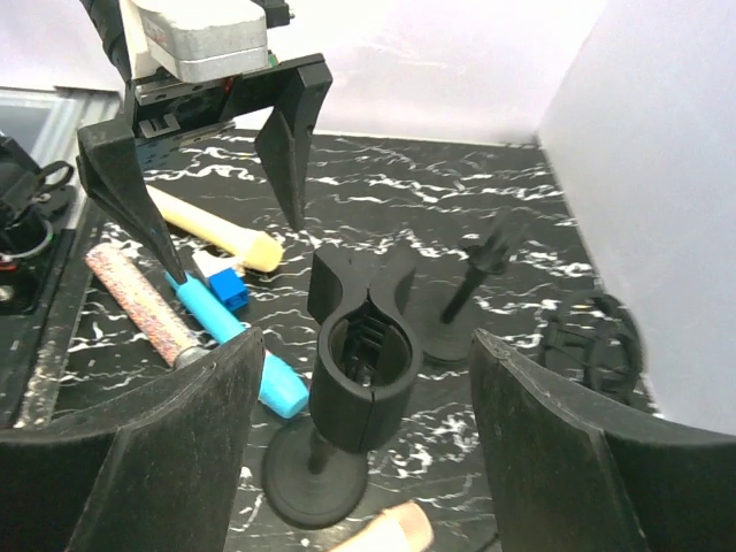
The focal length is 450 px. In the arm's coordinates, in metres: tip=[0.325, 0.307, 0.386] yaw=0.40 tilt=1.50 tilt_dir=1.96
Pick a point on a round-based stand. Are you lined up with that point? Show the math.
Round-based stand: at (313, 499)
Spot straight below the gripper: (352, 374)
Offset right in the image ≈ 0.009 m, after correcting for the viewing angle (in raw pixels, the point is left of the landing spot)
Offset up in the image ≈ 0.017 m, after correcting for the viewing angle (in raw pixels, the point is below the landing spot)
Image right, in the arm's axes = (cos(yaw), sin(yaw)) = (cos(0.40), sin(0.40)) = (0.921, 0.389)
Image up, in the arm's axes = (-sin(yaw), cos(yaw)) = (-0.389, 0.921)
Move = offset right × image right + offset up × image up = 0.009 × (0.921, 0.389) + 0.017 × (-0.389, 0.921) = (0.002, 0.019) m
Goal = tip + move = (0.325, 0.307) + (0.002, 0.019) = (0.327, 0.326) m
Distance to move = √(0.002² + 0.019²) = 0.019 m
Lined up (within 0.02 m)? 0.019 < 0.02, so yes
